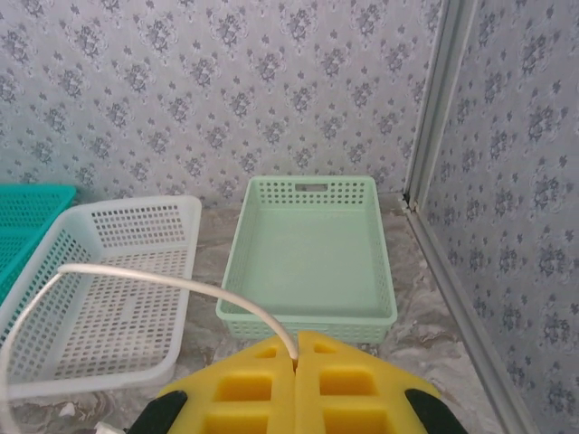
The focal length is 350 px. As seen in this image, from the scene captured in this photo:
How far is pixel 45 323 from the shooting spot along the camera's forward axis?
1.788ft

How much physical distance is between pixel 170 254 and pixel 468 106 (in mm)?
604

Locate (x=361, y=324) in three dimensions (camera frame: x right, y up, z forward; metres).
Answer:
(0.097, -0.146, 0.484)

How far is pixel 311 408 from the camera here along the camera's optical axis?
0.058m

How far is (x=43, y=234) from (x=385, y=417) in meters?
0.709

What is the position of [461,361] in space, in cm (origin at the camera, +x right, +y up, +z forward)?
(25.1, -21.1, 51.3)

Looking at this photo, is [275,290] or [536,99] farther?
[275,290]

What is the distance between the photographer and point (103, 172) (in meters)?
0.739

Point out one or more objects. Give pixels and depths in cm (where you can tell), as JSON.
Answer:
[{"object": "metal frame post", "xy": [434, 108], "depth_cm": 67.4}, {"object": "white cable", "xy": [163, 280]}, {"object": "green basket", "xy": [308, 316]}]

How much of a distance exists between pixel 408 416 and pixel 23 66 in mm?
769

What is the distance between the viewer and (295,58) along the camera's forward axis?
0.617 meters

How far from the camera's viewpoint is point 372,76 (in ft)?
2.127

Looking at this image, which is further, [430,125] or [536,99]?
[430,125]

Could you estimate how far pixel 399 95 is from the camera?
2.220ft

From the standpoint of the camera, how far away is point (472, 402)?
0.471 m

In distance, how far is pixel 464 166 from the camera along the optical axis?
62.6 cm

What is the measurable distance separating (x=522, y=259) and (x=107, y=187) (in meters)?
0.786

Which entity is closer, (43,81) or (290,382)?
(290,382)
